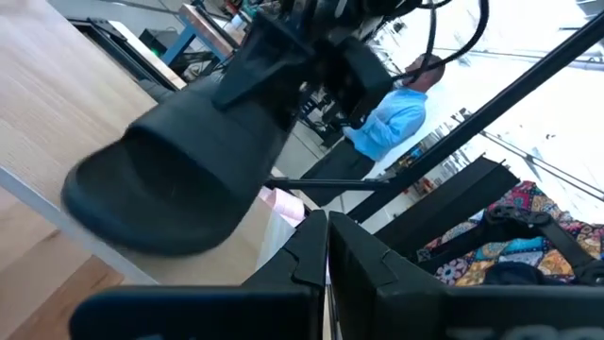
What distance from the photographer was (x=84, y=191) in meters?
0.183

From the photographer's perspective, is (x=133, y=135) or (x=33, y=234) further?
(x=33, y=234)

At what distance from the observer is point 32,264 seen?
283mm

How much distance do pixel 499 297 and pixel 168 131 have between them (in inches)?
7.99

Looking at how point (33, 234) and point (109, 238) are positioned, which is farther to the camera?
point (33, 234)

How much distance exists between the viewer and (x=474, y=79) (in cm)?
348.6

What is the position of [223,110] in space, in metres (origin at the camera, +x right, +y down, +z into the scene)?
(-0.059, -0.045, 0.222)

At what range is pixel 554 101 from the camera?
3.145 meters

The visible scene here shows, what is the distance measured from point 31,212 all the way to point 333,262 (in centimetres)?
36.6

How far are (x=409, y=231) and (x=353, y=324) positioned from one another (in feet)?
10.235

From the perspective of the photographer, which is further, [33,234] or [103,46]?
[103,46]

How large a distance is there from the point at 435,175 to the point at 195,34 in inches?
144.84

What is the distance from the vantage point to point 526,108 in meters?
3.543

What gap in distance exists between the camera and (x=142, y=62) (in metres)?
0.702

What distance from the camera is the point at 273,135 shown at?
0.799ft

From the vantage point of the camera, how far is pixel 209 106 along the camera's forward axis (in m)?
0.220

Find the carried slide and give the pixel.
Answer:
(190, 161)

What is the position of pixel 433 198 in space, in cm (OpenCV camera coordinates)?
(135.9, 27.1, 319.8)
